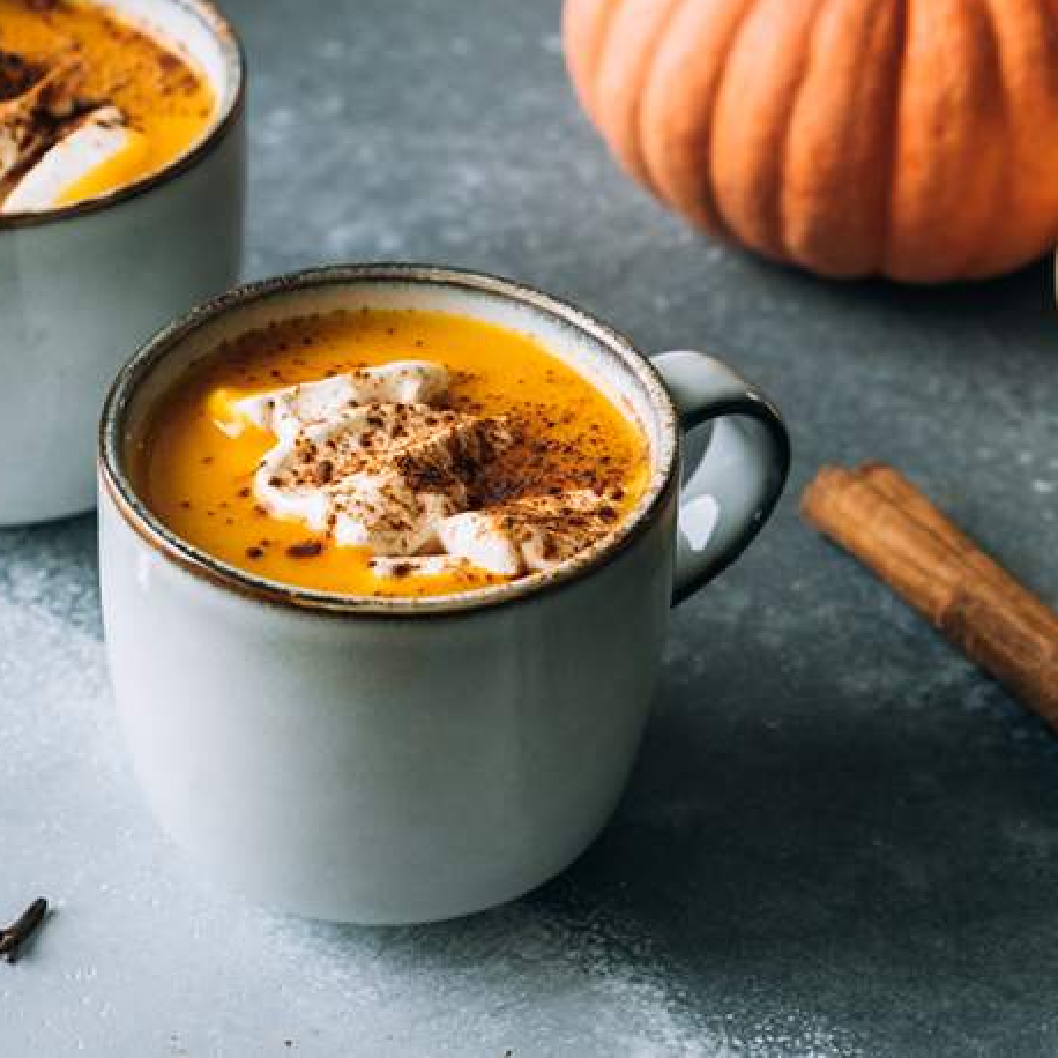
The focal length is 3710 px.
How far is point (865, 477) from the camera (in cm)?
66.0
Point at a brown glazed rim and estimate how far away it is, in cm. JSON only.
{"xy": [356, 601], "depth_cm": 52.9}
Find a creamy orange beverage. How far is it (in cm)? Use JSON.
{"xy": [389, 453], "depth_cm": 57.0}
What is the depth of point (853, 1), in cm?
68.9
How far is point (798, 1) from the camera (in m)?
0.692
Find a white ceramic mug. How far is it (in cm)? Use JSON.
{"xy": [414, 682], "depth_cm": 53.4}
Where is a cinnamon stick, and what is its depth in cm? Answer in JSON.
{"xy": [973, 599], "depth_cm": 62.9}
